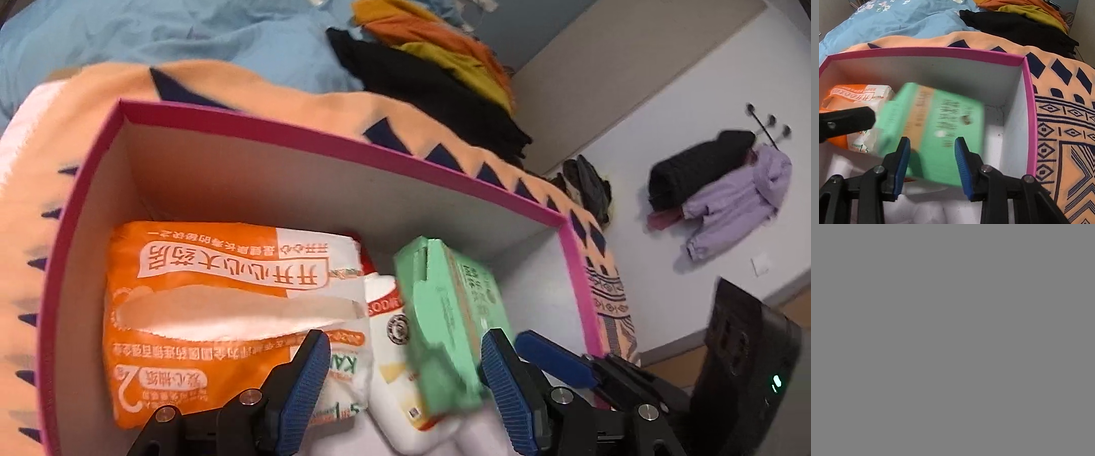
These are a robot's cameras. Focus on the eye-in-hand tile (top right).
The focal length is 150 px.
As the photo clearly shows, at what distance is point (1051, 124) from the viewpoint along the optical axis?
0.673ft

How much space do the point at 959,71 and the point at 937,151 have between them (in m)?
0.088

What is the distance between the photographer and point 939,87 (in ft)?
0.625

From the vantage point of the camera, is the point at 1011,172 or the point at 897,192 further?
the point at 1011,172

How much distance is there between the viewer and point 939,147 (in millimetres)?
138

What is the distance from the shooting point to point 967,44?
30.0cm

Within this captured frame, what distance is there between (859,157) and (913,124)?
13.1cm

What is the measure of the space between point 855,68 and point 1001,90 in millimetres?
211

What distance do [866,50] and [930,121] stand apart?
12.2 cm

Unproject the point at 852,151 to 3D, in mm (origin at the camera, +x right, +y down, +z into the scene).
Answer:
(-168, 70, 190)

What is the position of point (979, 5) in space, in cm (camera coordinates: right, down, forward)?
(13.7, -52.5, 59.3)

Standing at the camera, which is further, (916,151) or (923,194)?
(923,194)

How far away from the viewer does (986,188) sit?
7.2 cm

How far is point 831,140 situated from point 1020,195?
8.82 inches

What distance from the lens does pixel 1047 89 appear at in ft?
0.790

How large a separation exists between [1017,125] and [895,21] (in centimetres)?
67.9

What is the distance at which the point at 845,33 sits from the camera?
0.545 meters

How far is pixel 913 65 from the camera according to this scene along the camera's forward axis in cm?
16.3

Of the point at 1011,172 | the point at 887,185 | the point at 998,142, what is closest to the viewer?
the point at 887,185

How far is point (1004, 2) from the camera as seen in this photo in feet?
1.757

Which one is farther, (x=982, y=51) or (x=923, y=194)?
(x=923, y=194)

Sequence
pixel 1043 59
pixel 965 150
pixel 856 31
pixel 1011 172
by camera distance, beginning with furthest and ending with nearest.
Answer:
pixel 856 31
pixel 1043 59
pixel 1011 172
pixel 965 150

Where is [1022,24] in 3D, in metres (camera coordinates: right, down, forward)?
(0.277, -0.334, 0.465)
